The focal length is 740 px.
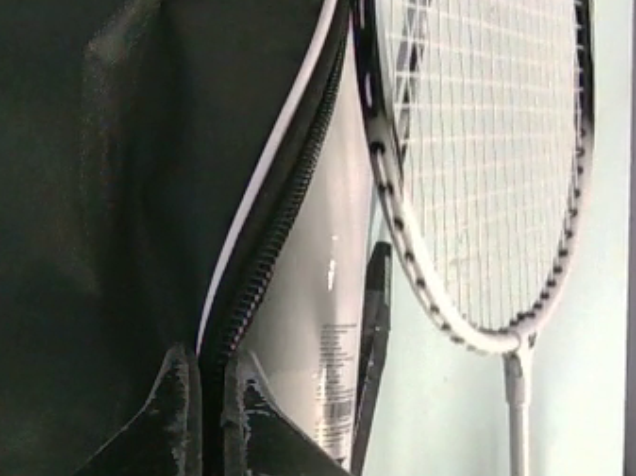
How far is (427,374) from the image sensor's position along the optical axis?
1.599ft

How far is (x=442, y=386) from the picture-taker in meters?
0.50

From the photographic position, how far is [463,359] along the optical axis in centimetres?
51.6

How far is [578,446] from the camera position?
2.164 ft

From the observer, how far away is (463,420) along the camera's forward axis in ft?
1.71

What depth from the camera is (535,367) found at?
59.2 cm

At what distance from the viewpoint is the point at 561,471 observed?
639 mm
